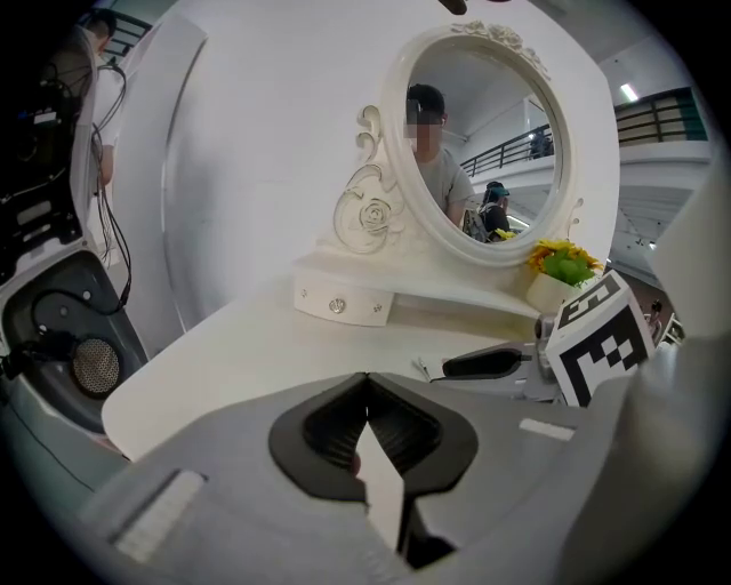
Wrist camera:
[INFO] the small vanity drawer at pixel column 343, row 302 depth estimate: 27.6 cm.
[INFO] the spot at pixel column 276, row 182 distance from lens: 38.5 cm.
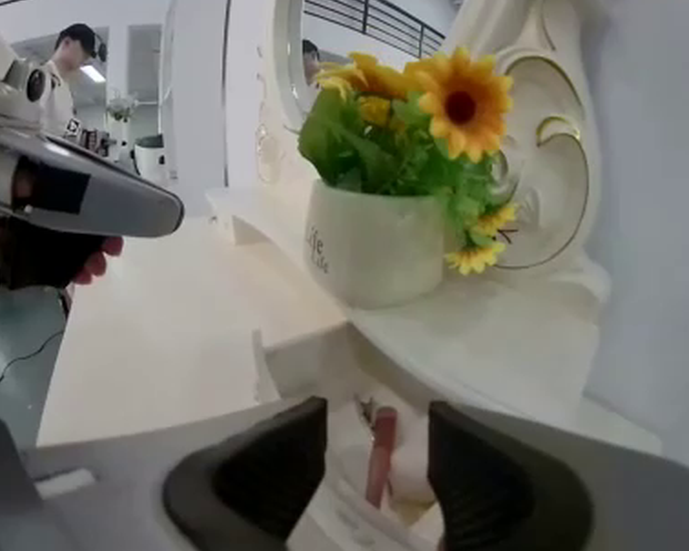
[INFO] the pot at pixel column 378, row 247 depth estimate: 17.2 cm.
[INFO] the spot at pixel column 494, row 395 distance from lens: 12.2 cm.
